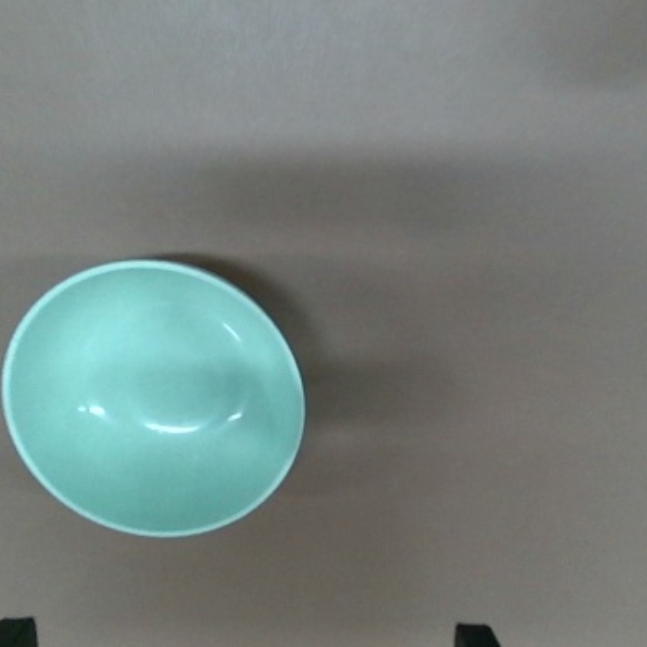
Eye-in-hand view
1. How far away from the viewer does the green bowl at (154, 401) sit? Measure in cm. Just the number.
37
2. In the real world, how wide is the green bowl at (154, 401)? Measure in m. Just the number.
0.14
